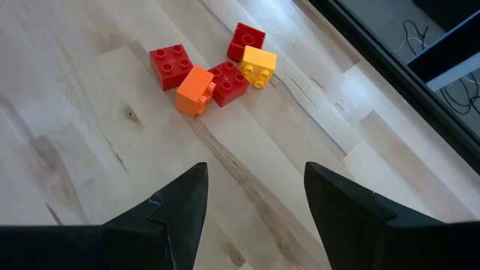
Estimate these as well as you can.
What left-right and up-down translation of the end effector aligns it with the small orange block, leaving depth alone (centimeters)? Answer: 4.5 centimetres to the left and 2.0 centimetres up, then it's aligned.
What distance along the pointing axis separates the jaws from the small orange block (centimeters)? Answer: About 10.8 centimetres.
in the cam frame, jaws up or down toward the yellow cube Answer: Direction: up.
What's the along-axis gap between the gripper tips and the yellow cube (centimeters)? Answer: Estimated 14.2 centimetres.
